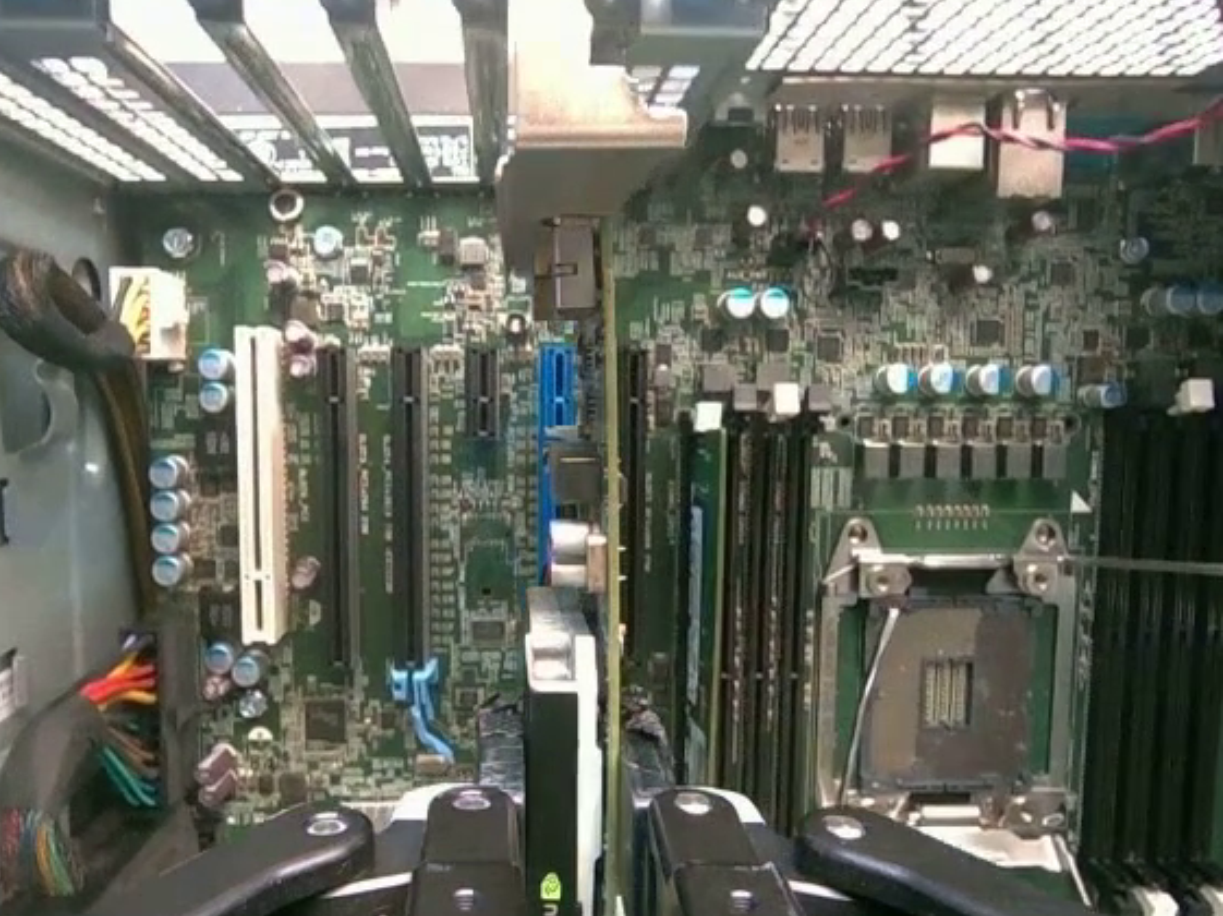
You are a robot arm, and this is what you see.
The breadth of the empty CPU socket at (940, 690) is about 4.9 centimeters.
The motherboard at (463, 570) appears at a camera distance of 24.8 centimeters.
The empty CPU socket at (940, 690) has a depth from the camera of 25.2 centimeters.
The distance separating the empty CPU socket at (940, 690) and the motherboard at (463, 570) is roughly 14.5 centimeters.
